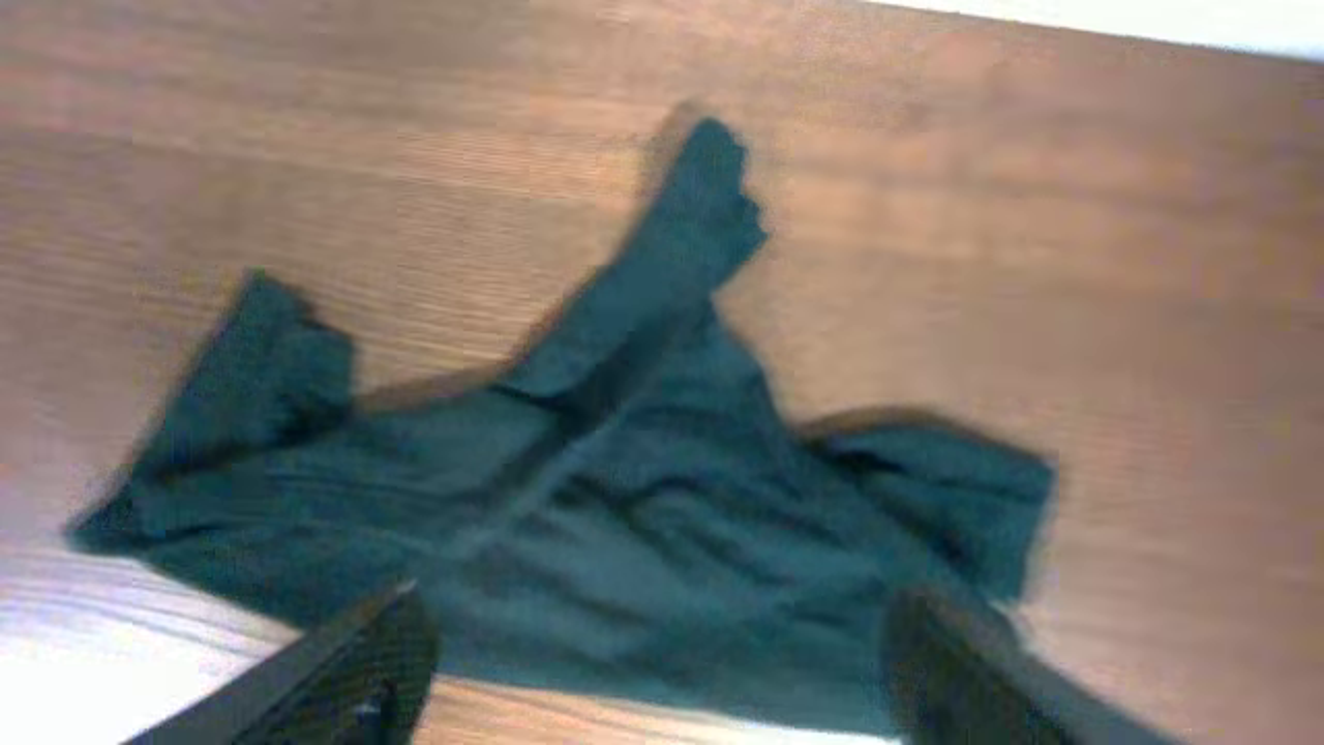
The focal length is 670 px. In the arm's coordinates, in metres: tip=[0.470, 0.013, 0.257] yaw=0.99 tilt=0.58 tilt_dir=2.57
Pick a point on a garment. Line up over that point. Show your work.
Garment: pixel (600, 497)
Spot straight below the gripper: (661, 512)
Error right in the image: about -0.031 m
Error up in the image: about 0.007 m
Image right, in the arm's axes = (cos(yaw), sin(yaw)) = (cos(0.99), sin(0.99)) = (0.549, 0.836)
Image up, in the arm's axes = (-sin(yaw), cos(yaw)) = (-0.836, 0.549)
Move = error right * image right + error up * image up = -0.031 * (0.549, 0.836) + 0.007 * (-0.836, 0.549) = (-0.023, -0.022) m
Target = tip + move = (0.470, 0.013) + (-0.023, -0.022) = (0.447, -0.009) m
Distance to move = sqrt((-0.023)^2 + (-0.022)^2) = 0.032 m
Lined up already (within 0.02 m)? 0.032 >= 0.02, so no
